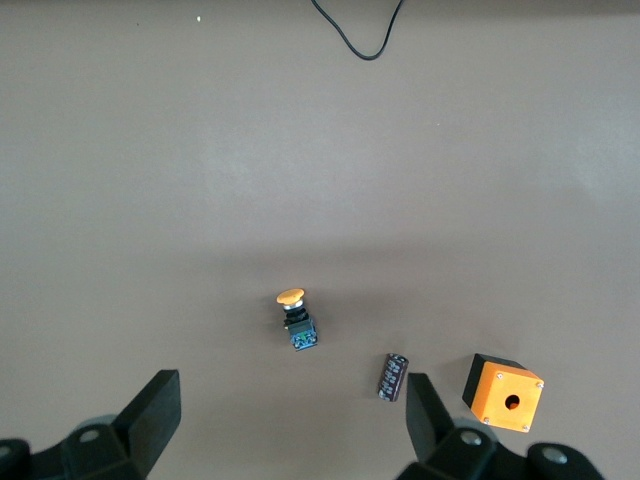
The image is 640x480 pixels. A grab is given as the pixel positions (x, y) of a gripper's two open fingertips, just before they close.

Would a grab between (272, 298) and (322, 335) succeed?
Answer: Yes

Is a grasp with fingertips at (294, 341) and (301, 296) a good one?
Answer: No

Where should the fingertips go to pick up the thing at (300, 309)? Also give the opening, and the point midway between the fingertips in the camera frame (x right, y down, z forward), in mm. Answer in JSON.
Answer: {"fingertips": [[278, 323], [316, 311]], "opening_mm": 57, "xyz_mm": [-36, 108, 548]}

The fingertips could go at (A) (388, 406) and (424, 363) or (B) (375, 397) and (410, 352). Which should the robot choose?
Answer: B

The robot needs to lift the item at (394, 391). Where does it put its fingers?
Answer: [[375, 370], [404, 378]]

